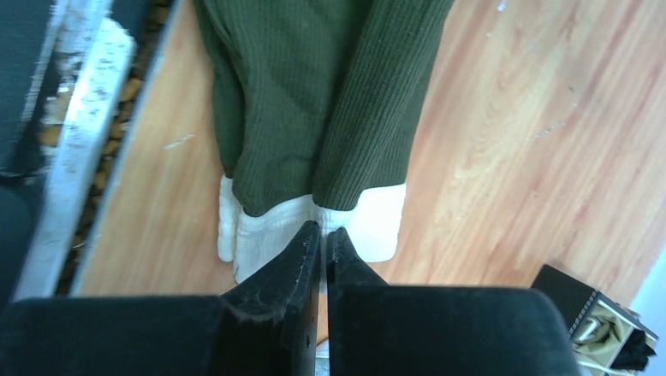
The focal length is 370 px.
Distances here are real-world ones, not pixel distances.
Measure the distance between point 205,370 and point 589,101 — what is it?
12.69 inches

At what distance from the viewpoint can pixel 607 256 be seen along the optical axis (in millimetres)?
413

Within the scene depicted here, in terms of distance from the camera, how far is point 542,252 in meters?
0.316

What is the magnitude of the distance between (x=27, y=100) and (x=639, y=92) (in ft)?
1.348

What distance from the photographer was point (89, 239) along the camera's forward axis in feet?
0.408

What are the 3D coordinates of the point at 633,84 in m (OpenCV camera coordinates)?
(0.249, -0.086, 0.297)

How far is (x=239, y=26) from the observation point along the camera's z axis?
121 millimetres

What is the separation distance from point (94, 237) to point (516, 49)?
224mm

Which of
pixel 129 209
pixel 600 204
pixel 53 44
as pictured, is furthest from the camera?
pixel 600 204

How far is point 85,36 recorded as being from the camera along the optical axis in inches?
4.15

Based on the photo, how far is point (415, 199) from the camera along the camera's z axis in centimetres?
20.4

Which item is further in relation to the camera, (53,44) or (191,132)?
(191,132)

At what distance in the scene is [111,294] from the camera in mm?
134

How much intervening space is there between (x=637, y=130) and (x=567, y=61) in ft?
0.542

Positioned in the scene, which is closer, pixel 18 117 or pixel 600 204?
pixel 18 117

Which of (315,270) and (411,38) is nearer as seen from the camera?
(315,270)

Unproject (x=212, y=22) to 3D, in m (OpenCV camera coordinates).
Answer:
(-0.039, -0.053, 0.118)

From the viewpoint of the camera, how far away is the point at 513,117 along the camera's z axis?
0.741 ft

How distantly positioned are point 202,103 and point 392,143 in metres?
0.078

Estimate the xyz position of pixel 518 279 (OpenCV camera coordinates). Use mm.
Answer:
(159, 78, 309)

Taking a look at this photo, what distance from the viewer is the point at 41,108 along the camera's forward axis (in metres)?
0.106

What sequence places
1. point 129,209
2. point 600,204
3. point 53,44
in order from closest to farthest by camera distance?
point 53,44, point 129,209, point 600,204

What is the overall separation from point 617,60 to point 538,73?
0.101 m
